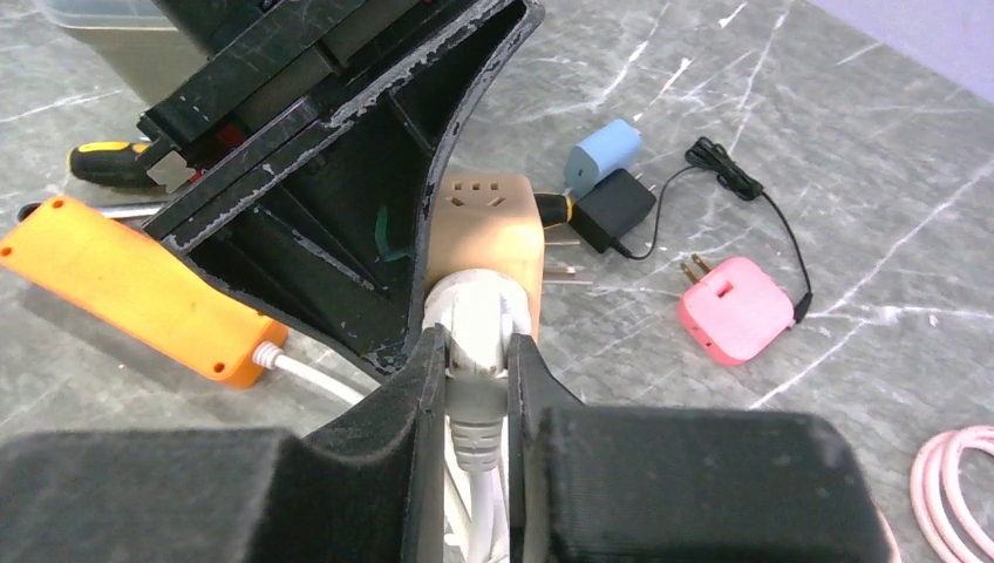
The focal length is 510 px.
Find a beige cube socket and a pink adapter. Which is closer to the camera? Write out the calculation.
Beige cube socket: pixel (488, 235), depth ≈ 15.4 cm
Pink adapter: pixel (736, 307), depth ≈ 32.7 cm
Compare the depths: 15.4 < 32.7
Answer: beige cube socket
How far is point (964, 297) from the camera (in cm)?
36.6
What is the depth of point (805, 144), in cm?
41.4
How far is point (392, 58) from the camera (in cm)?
11.8
